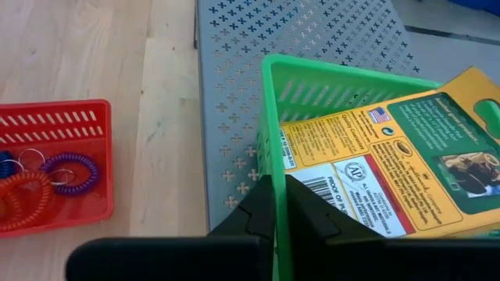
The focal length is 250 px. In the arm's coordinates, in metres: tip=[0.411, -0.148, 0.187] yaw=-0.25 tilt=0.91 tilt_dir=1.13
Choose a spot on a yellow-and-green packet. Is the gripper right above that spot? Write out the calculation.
Yellow-and-green packet: at (398, 183)
Where the gripper would land: (275, 184)
Gap right in the picture ≈ 0.054 m
Gap up in the picture ≈ 0.001 m
Picture right, in the arm's axes = (cos(yaw), sin(yaw)) = (cos(-0.25), sin(-0.25)) = (0.969, -0.247)
Picture up, in the arm's axes = (-sin(yaw), cos(yaw)) = (0.247, 0.969)
Move = gap right × picture right + gap up × picture up = 0.054 × (0.969, -0.247) + 0.001 × (0.247, 0.969) = (0.053, -0.012) m
Goal = tip + move = (0.411, -0.148) + (0.053, -0.012) = (0.464, -0.160) m
Distance to move = √(0.053² + (-0.012)²) = 0.054 m
Lined up (within 0.02 m)? 0.054 ≥ 0.02, so no
